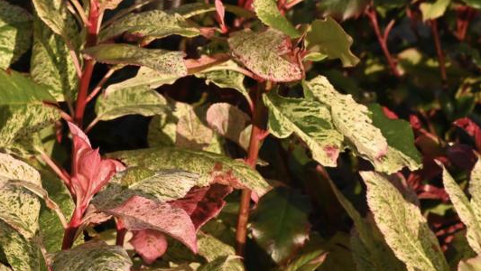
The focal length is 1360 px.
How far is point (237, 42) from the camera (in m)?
0.924
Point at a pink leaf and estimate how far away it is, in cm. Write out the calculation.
Pixel: (157, 219)
Endpoints: (110, 209), (196, 234)
Size in the image = sqrt((196 - 110)^2 + (234 - 209)^2) = 90 px
Actual size: about 5.1 cm
Depth = focal length * actual size / size in the image = 1360 * 5.1 / 90 = 77.1 cm
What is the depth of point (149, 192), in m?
0.795
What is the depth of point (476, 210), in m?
0.983
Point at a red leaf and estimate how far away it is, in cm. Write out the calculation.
Pixel: (89, 167)
Endpoints: (76, 125), (87, 206)
Size in the image = sqrt((87 - 76)^2 + (206 - 125)^2) = 82 px
Actual size: about 4.8 cm
Depth = focal length * actual size / size in the image = 1360 * 4.8 / 82 = 79.6 cm
